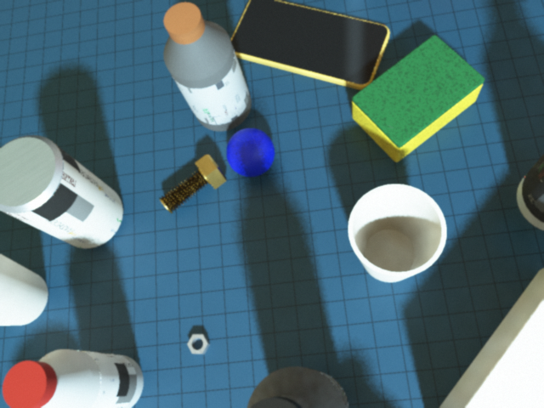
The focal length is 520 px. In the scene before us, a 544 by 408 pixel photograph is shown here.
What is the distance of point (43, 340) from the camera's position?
1.602 feet

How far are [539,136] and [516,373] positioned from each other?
9.36 inches

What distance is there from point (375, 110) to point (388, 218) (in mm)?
99

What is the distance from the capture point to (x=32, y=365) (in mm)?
337

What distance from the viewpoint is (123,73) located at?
571 mm

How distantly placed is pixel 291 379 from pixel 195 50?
268mm

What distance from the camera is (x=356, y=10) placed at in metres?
0.554

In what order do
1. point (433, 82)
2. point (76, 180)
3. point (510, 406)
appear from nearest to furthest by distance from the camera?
point (510, 406) → point (76, 180) → point (433, 82)

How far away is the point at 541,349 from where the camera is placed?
1.135 feet

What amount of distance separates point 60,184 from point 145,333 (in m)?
0.158

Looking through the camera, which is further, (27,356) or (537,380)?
(27,356)

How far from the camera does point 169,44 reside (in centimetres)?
43.5

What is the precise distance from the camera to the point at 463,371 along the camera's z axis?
429mm

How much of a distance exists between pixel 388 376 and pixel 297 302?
9.8 cm

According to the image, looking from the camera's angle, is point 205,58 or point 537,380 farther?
point 205,58

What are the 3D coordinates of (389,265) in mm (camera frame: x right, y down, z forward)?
(103, 54, 460)

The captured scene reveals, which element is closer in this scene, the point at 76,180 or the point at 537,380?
the point at 537,380

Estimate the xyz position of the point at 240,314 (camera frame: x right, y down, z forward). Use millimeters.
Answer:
(-29, 99, 470)

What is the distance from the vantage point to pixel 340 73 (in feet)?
1.717

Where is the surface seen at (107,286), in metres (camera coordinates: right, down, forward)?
(-0.156, 0.078, 0.496)

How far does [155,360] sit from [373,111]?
0.296m

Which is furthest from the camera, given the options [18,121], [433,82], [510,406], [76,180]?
[18,121]

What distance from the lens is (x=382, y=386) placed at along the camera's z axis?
0.434 metres
